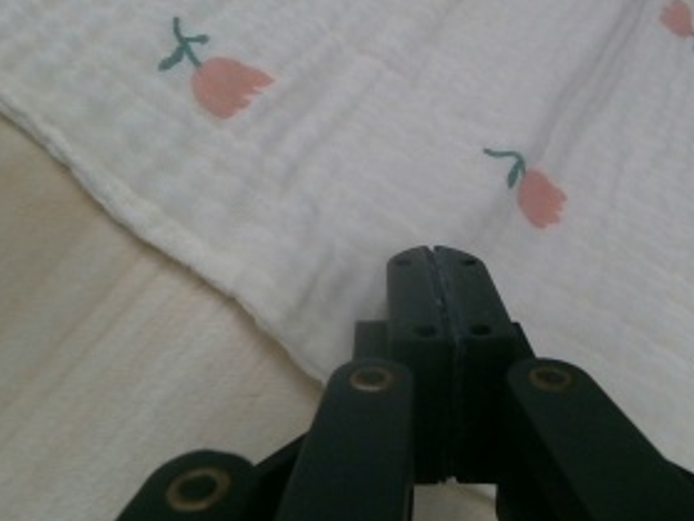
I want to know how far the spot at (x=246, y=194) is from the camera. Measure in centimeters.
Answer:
11.6 cm, roughly.
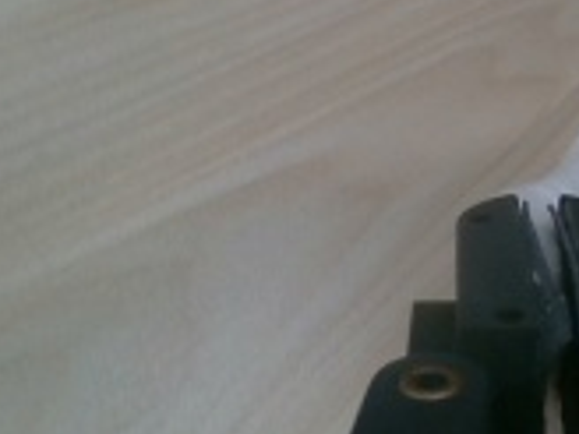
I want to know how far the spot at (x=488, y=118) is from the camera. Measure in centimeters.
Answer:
22.2 cm, roughly.
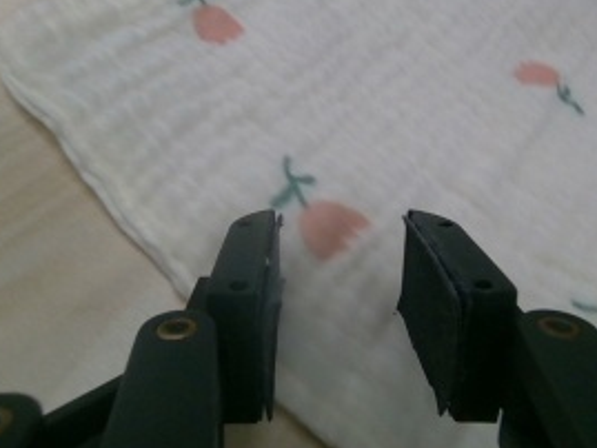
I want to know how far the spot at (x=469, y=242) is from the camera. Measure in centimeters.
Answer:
8.6 cm, roughly.
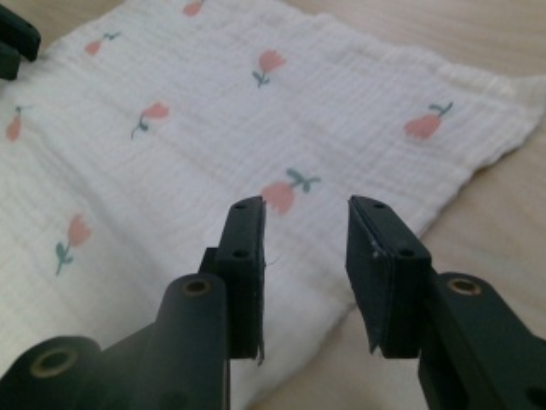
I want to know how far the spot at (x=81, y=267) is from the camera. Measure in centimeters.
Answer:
16.8 cm, roughly.
